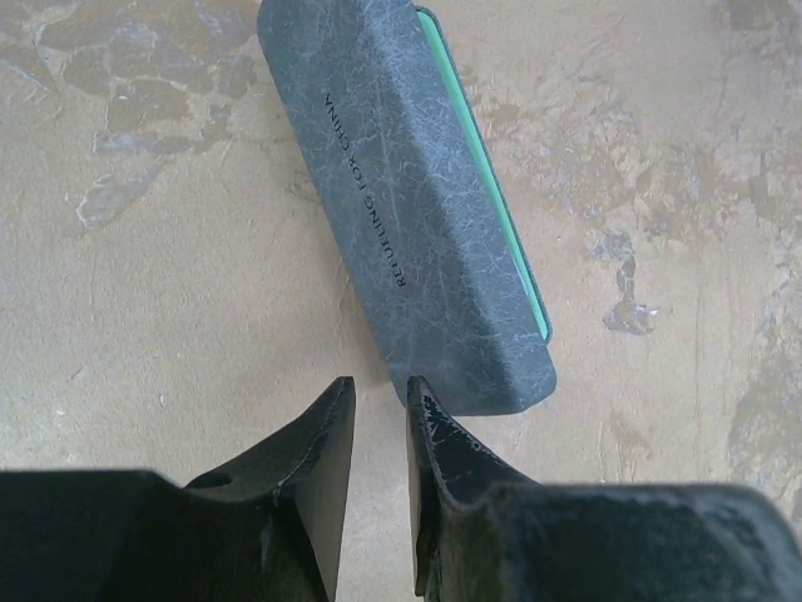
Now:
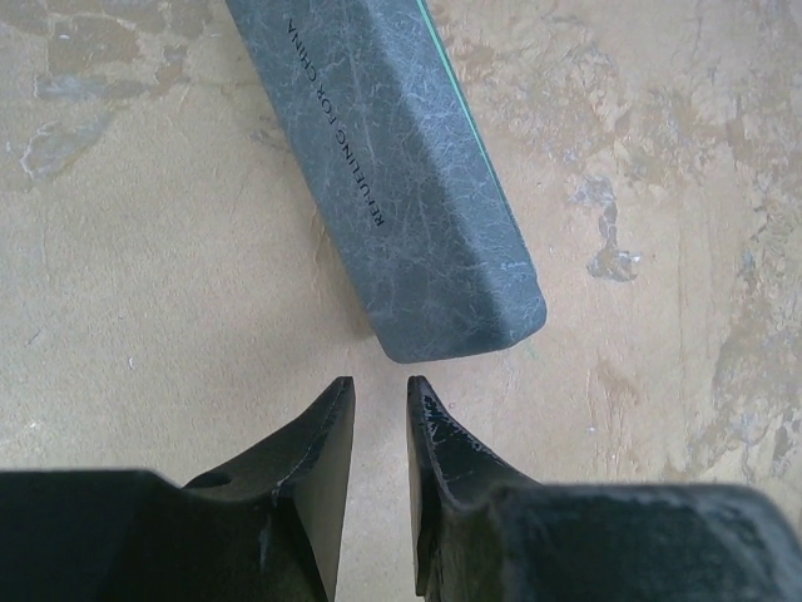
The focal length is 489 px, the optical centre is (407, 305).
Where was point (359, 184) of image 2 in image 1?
[383, 247]
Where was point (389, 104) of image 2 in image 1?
[415, 181]
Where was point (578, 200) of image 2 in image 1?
[596, 253]
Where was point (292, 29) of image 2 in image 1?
[329, 102]
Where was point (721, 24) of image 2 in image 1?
[746, 83]
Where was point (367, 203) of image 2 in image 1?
[390, 265]
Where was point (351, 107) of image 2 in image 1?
[380, 178]
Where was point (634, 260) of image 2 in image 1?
[651, 314]
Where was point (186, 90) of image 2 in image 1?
[227, 146]
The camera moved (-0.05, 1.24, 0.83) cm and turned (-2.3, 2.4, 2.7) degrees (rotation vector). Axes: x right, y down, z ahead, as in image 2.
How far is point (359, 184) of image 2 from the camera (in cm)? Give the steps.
Same point in image 1: (383, 247)
Lens distortion: small
Without the rotation = (383, 247) rotated by (2.3, -2.4, -2.7) degrees = (359, 228)
Disparity in y = 228 − 184 = 44 px
Pixels from centre = 228 − 305 = -77 px
Depth = (focal length × move down − pixels from centre × move ahead) ÷ disparity = (489 × 1.24 − (-77) × 0.83) ÷ 44 = (606.36 − (-63.91)) ÷ 44 = 670.27 ÷ 44 = 15.2 cm
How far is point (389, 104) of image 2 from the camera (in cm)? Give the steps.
Same point in image 1: (415, 181)
Lens distortion: small
Without the rotation = (415, 181) rotated by (2.3, -2.4, -2.7) degrees = (388, 160)
Disparity in y = 160 − 104 = 56 px
Pixels from centre = 160 − 305 = -145 px
Depth = (focal length × move down − pixels from centre × move ahead) ÷ disparity = (489 × 1.24 − (-145) × 0.83) ÷ 56 = (606.36 − (-120.35)) ÷ 56 = 726.71 ÷ 56 = 13.0 cm
